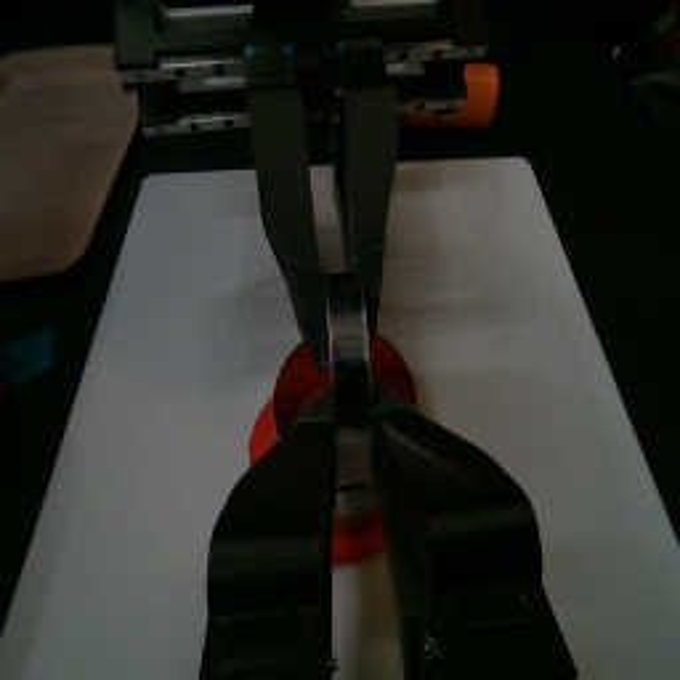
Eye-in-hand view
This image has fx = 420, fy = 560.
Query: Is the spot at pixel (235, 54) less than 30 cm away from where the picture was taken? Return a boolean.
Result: True
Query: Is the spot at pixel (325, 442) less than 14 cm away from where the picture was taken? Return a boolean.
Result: True
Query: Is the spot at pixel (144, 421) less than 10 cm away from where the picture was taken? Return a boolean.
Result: False
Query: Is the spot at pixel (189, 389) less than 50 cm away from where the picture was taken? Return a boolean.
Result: True
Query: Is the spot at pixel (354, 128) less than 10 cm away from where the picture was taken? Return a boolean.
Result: False
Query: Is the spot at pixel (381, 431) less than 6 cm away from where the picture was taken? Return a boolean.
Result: False
